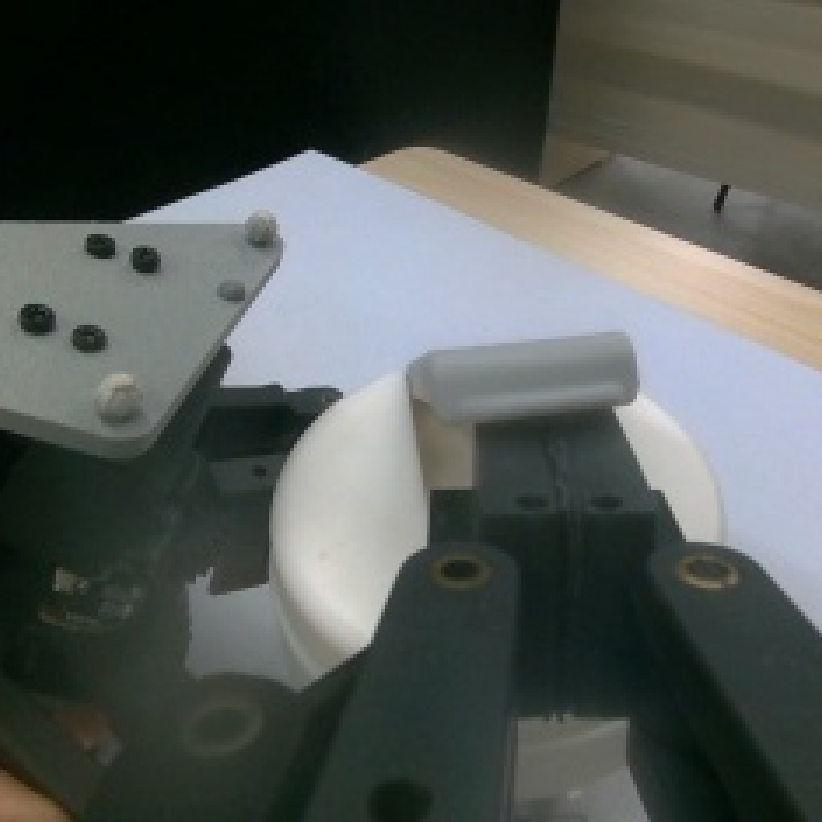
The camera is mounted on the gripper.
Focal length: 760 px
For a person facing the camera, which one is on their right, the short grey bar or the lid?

the lid

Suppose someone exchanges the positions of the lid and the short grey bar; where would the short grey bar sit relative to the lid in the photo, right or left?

left

